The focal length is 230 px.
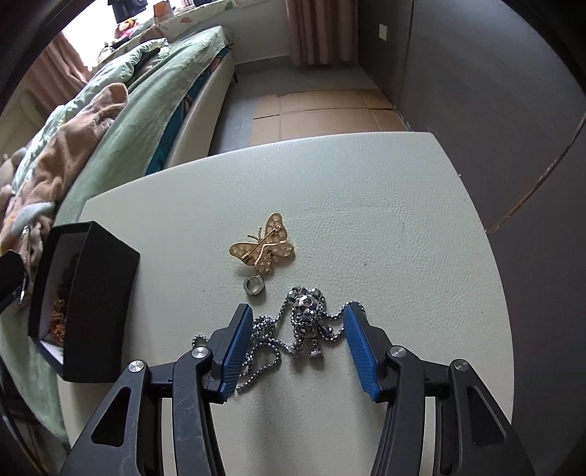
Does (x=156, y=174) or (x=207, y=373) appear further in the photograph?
(x=156, y=174)

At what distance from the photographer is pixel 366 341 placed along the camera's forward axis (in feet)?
0.269

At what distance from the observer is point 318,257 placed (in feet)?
0.465

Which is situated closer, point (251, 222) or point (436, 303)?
point (436, 303)

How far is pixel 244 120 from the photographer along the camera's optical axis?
914 mm

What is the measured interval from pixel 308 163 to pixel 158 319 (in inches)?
6.61

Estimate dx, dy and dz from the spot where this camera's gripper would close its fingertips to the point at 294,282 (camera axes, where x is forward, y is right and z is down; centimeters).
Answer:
(0.9, -0.2, -1.8)

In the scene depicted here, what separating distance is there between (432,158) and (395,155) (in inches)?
1.44

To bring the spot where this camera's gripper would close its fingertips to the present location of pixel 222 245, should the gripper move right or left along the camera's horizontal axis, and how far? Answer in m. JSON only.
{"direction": "left", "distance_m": 0.054}

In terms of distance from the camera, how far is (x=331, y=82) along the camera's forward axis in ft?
3.267

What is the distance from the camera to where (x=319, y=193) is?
16.0 cm

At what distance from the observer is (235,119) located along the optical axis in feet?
3.051

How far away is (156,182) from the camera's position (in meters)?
0.193

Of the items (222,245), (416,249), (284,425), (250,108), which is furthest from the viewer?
(250,108)

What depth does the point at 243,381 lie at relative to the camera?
0.117 m

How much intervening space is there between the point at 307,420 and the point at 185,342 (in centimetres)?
9.2

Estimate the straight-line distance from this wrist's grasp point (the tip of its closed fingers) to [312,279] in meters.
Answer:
0.023

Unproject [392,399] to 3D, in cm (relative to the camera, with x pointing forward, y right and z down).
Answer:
(5.8, 3.2, 4.8)

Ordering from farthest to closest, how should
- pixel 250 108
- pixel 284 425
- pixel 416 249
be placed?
pixel 250 108, pixel 416 249, pixel 284 425

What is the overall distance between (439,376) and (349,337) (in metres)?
0.049

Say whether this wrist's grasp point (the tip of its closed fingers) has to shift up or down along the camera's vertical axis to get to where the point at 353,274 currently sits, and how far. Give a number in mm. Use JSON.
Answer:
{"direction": "up", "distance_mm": 23}

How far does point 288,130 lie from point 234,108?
1.318 feet

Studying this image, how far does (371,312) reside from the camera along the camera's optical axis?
0.124 m

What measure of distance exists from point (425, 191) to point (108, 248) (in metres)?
0.243

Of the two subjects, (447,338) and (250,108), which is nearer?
(447,338)

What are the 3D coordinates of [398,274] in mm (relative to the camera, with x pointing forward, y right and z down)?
(130, 63, 14)

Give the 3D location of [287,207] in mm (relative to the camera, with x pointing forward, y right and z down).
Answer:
(159, -7, -32)
